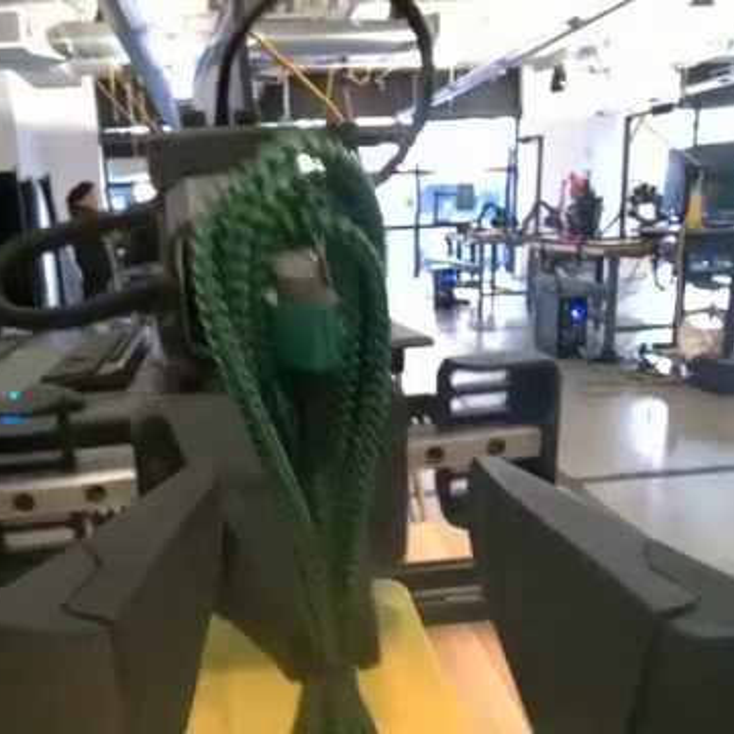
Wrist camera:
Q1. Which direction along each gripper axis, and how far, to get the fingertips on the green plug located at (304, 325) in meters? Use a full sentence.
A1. From the current fingertip position, the green plug located at (304, 325) is reached by moving 0.008 metres to the left, 0.028 metres up and 0.001 metres back.

